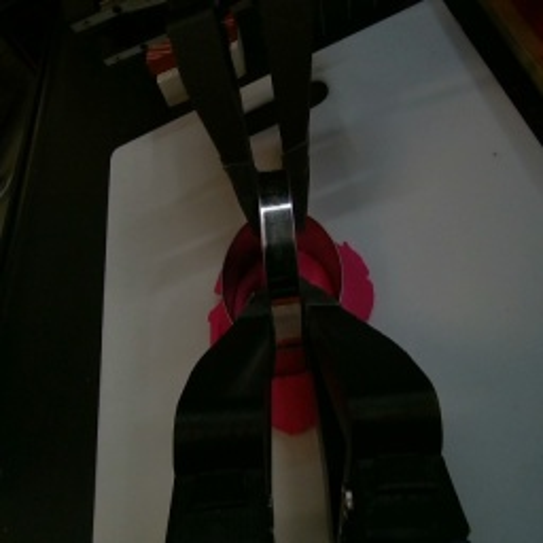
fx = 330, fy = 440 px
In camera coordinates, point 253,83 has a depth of 22 cm.
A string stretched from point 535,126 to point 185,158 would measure 19 cm.
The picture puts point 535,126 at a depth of 17 cm.
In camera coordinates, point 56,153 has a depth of 23 cm.
